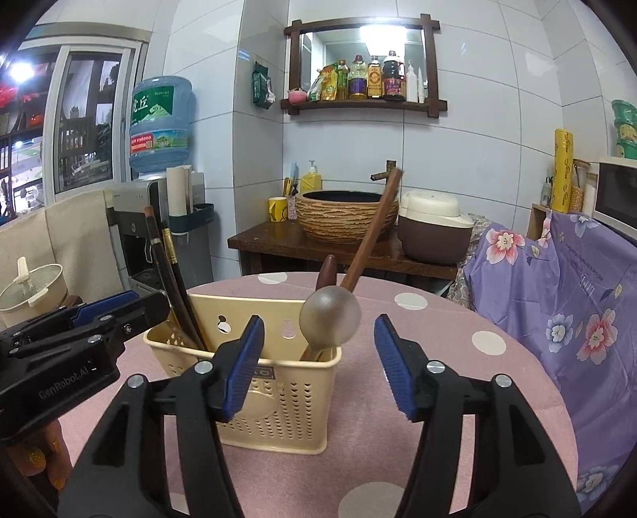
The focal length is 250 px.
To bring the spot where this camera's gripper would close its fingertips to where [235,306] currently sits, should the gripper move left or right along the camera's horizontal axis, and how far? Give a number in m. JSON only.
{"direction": "left", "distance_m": 0.074}

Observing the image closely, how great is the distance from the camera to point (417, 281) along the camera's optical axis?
0.713 metres

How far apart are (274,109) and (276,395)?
3.898 ft

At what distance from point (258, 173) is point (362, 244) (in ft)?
3.135

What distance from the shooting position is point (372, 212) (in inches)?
28.93

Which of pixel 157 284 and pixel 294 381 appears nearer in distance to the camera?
pixel 294 381

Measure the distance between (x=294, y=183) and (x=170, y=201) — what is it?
61.1 cm

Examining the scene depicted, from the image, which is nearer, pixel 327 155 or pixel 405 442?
pixel 405 442

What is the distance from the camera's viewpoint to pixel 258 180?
1.009m

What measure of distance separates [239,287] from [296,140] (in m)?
0.878

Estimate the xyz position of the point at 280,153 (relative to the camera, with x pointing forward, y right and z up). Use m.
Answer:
(1.143, -0.194, 0.518)

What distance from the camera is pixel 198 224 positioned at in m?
0.796

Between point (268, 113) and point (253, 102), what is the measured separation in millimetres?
137

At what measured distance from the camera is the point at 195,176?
0.850m

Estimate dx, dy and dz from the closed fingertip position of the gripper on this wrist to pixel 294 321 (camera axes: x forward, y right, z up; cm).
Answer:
(7.3, -2.2, -1.8)

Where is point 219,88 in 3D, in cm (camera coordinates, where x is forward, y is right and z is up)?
(73.2, -38.7, 65.7)

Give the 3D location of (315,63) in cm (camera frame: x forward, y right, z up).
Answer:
(95.2, -1.8, 97.7)

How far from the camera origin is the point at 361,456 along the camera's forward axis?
0.188 meters

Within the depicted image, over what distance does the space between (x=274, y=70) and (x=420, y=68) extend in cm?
69.3

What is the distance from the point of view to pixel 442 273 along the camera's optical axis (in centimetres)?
65.0

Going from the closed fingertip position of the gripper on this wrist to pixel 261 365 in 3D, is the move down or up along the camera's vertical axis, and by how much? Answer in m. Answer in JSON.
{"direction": "down", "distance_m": 0.029}

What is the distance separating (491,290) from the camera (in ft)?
1.850

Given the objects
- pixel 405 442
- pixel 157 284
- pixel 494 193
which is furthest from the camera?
pixel 494 193

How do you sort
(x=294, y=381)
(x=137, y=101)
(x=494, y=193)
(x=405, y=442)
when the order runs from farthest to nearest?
(x=494, y=193), (x=137, y=101), (x=405, y=442), (x=294, y=381)

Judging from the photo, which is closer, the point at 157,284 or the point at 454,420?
the point at 454,420

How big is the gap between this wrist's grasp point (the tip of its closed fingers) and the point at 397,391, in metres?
0.059

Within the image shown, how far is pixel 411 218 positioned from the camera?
63.2 cm
